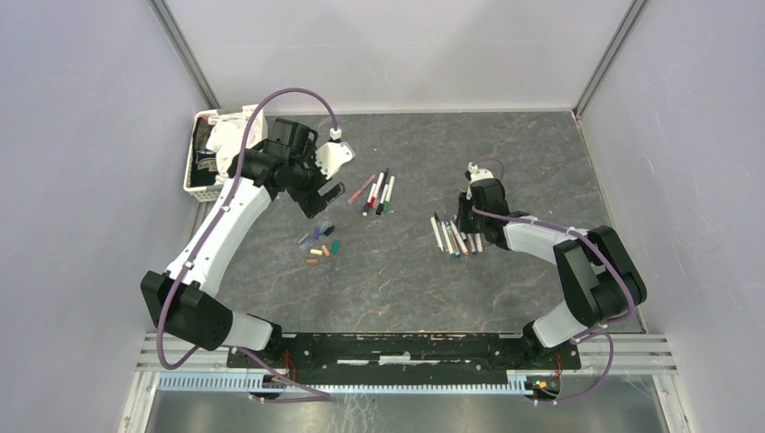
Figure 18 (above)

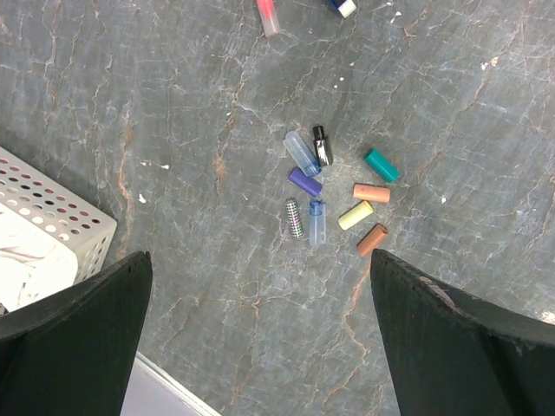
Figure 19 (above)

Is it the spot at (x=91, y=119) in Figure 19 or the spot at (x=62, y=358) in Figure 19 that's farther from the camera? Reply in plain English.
Of the spot at (x=91, y=119) in Figure 19 and the spot at (x=62, y=358) in Figure 19, the more distant from the viewpoint is the spot at (x=91, y=119) in Figure 19.
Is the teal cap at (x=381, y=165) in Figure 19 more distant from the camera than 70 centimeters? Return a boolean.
False
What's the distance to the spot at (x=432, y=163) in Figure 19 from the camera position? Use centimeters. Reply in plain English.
The scene depth at the spot at (x=432, y=163) in Figure 19 is 31.3 centimeters.
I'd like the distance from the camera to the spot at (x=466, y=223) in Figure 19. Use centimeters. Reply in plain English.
The z-distance from the camera to the spot at (x=466, y=223) in Figure 19 is 32.3 centimeters.
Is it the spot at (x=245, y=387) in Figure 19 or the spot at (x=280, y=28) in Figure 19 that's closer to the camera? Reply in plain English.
In the comparison between the spot at (x=245, y=387) in Figure 19 and the spot at (x=280, y=28) in Figure 19, the closer to the camera is the spot at (x=280, y=28) in Figure 19.
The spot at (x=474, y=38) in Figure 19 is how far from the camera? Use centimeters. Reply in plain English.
The spot at (x=474, y=38) in Figure 19 has a depth from the camera of 27.8 centimeters.
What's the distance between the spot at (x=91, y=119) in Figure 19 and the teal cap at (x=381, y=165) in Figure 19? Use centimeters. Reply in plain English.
The Euclidean distance from the spot at (x=91, y=119) in Figure 19 to the teal cap at (x=381, y=165) in Figure 19 measures 28.4 centimeters.
